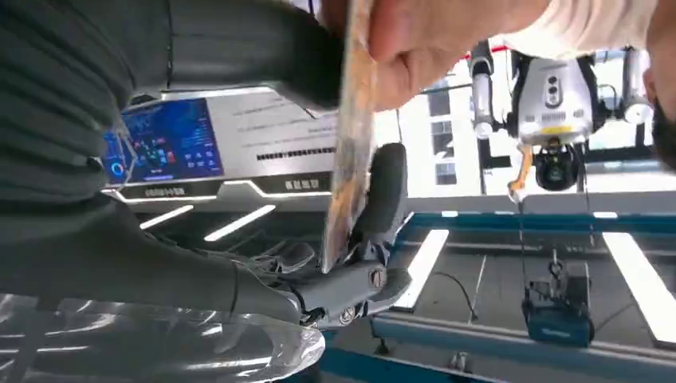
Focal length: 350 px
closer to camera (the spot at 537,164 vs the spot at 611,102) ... the spot at 611,102
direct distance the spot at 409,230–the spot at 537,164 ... 2.74 m
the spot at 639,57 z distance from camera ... 1.36 m
